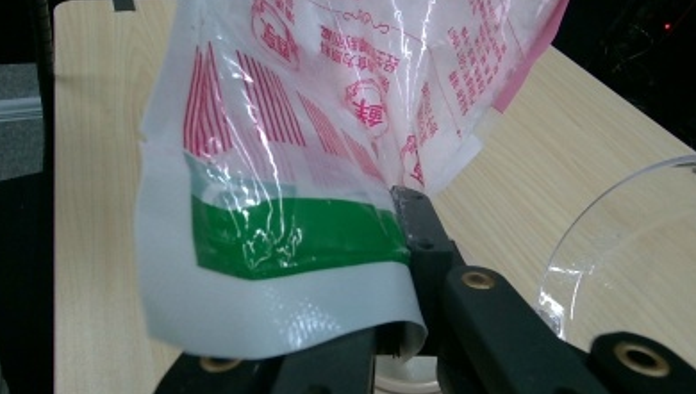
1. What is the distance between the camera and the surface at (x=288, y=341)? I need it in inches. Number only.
2.5
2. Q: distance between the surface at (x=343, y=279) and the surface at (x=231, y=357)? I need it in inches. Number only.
0.9
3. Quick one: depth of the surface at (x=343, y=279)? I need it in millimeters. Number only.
73
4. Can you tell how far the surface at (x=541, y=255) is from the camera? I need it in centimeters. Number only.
29.3
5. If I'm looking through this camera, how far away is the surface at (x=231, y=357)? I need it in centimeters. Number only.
6.2
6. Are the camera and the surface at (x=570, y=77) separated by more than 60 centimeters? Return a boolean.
false
